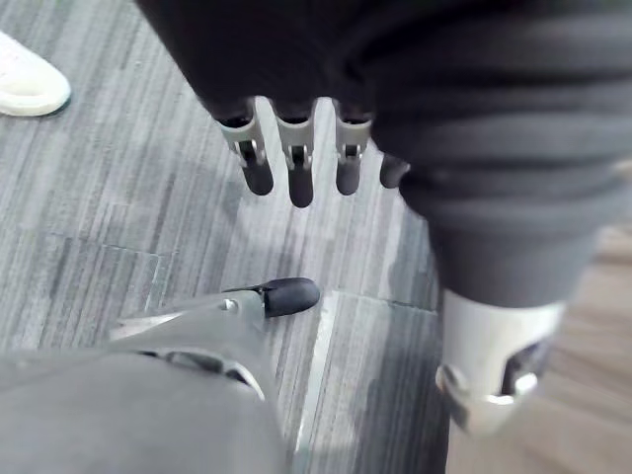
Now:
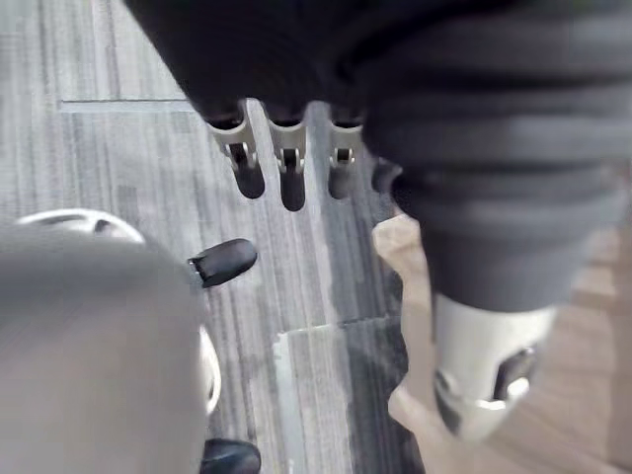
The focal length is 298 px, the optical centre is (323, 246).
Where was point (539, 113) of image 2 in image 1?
on the gripper
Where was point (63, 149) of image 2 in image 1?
hidden
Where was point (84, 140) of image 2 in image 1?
hidden
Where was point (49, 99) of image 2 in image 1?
hidden
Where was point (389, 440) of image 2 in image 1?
[401, 431]
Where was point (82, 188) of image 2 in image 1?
hidden
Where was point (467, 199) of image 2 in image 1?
on the gripper
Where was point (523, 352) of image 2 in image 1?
on the gripper
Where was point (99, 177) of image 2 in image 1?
hidden
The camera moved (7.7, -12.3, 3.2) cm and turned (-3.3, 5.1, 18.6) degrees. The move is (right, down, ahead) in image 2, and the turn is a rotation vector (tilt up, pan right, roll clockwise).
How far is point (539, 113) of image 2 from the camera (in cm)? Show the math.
Match in image 1: it moves with the camera, so can't triangulate
Depth by eye ≈ 4.7 cm
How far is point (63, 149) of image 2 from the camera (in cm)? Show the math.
Match in image 1: hidden, so can't triangulate
Depth by eye ≈ 51.8 cm
